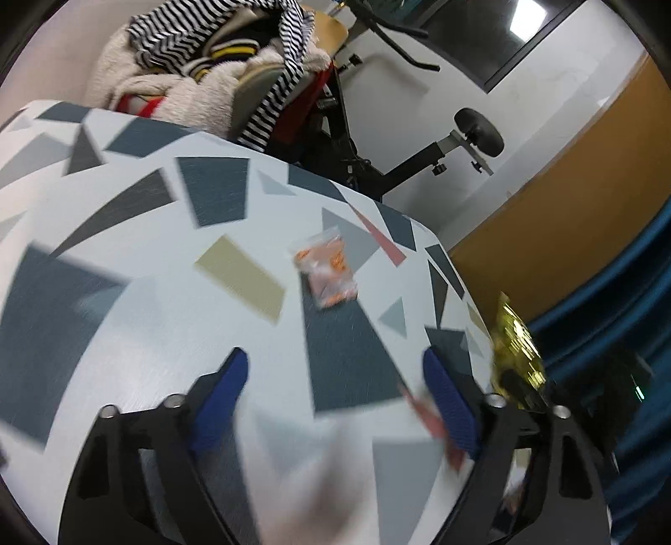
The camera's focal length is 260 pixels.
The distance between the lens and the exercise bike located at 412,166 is 32.1 in.
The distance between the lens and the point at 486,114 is 31.0 in.
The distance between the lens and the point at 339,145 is 29.3 in.
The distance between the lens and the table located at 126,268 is 6.1 in.
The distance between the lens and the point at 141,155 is 8.6 in.
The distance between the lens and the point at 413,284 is 15.0 in.
